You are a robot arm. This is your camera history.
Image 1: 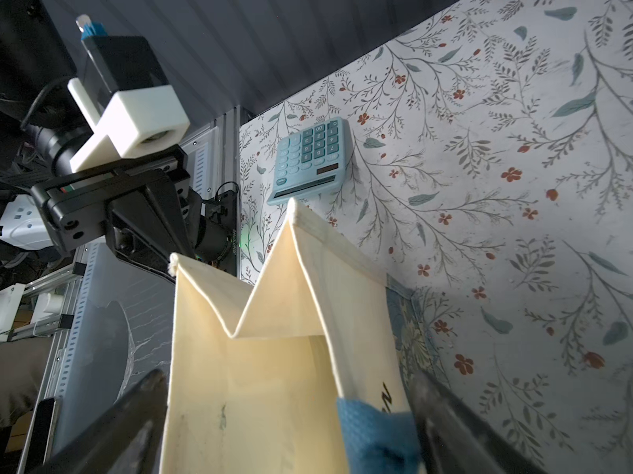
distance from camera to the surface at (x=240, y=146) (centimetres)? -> 53.3 cm
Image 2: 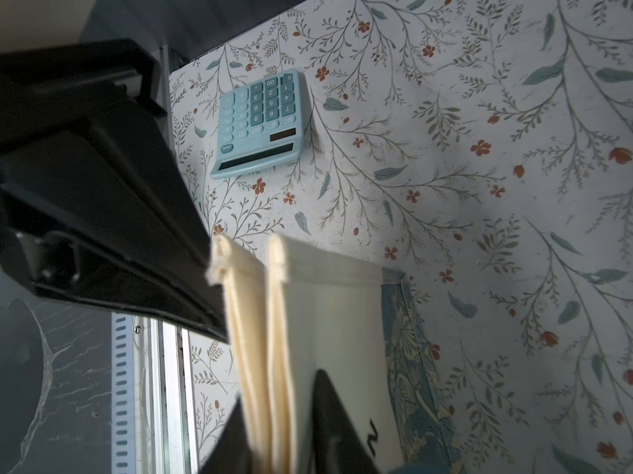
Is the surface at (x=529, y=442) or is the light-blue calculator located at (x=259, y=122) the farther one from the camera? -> the light-blue calculator located at (x=259, y=122)
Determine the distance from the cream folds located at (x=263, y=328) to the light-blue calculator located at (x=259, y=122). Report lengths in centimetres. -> 30.9 cm
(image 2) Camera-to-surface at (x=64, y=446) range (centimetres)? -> 33.9 cm
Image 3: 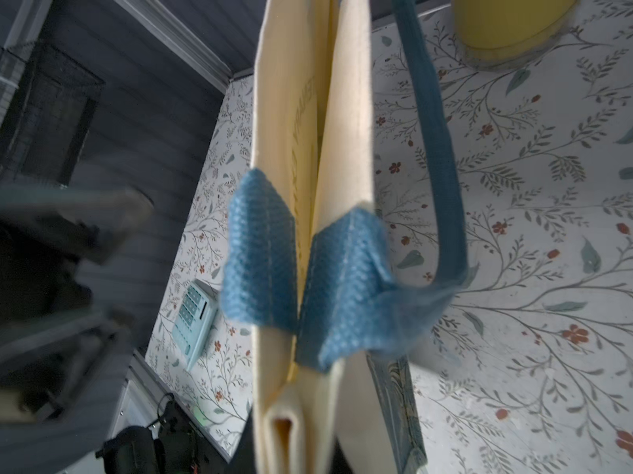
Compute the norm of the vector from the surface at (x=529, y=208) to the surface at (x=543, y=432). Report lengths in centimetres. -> 19.7 cm
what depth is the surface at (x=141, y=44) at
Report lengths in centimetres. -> 55.0 cm
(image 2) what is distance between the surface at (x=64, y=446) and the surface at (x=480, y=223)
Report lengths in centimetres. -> 58.6 cm
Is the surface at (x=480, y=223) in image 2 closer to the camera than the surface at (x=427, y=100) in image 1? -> yes
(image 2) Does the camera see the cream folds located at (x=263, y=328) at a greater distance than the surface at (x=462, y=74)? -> no
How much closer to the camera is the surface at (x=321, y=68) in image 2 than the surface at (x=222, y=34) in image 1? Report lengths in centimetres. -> 9.1 cm
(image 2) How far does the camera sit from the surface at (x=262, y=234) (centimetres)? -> 33.0 cm
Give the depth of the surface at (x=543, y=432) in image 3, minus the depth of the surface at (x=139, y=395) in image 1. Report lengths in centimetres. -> 18.9 cm
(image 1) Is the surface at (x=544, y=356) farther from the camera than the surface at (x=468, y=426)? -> yes
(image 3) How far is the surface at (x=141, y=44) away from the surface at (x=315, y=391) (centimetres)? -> 76.1 cm
